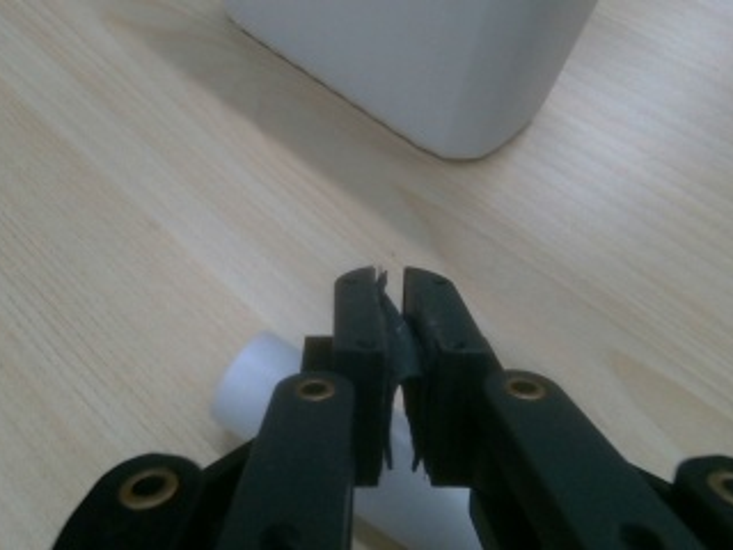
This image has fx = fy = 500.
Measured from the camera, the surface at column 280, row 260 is 159 mm away.
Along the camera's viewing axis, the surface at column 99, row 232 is 156 mm out.
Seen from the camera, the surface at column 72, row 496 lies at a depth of 117 mm.
